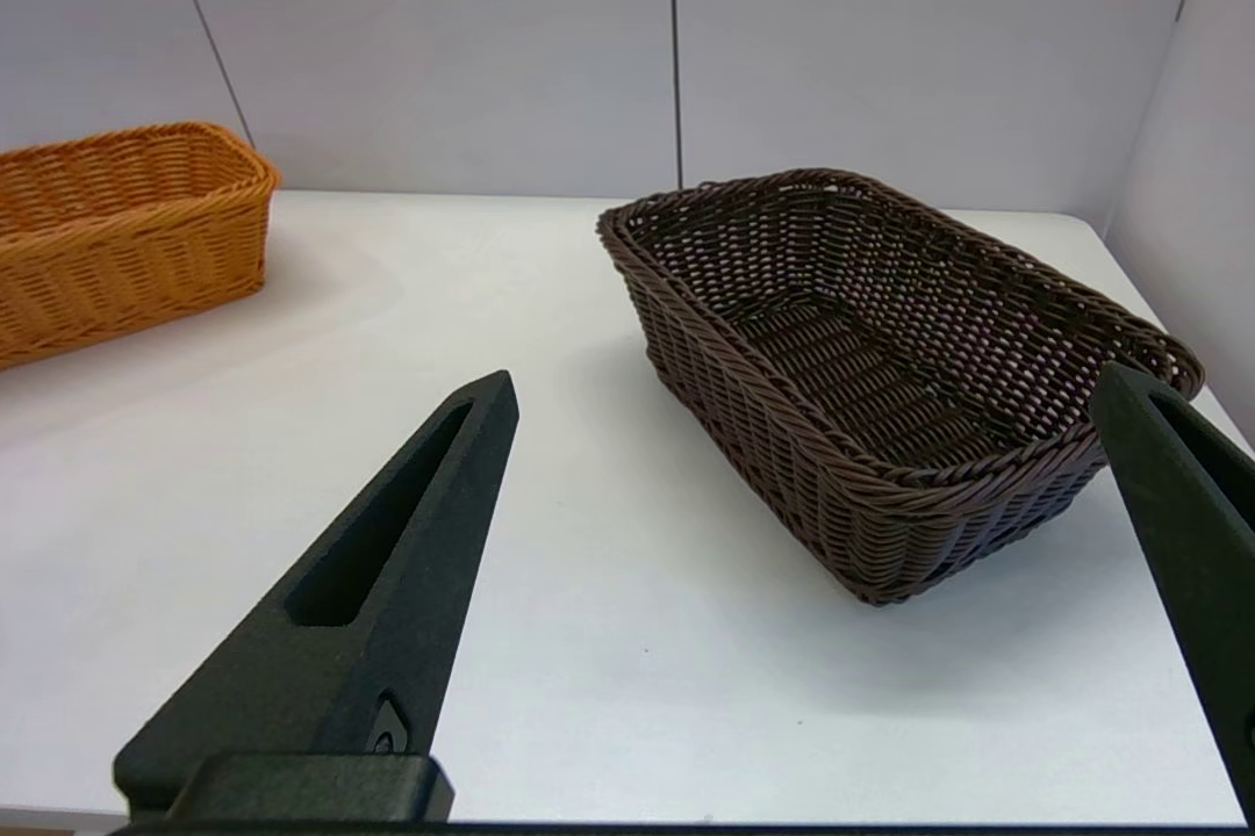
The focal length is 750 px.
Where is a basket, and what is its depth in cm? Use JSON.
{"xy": [879, 352], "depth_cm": 47.2}
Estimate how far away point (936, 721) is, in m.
0.286
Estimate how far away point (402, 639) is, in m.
0.081
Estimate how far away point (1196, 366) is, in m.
0.335
